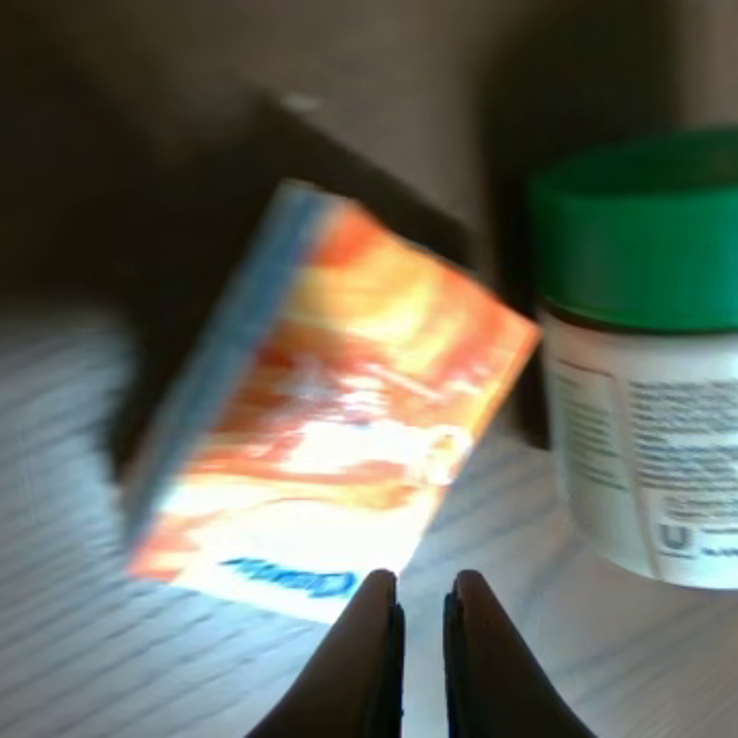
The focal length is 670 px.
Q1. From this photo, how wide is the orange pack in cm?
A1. 5.4 cm

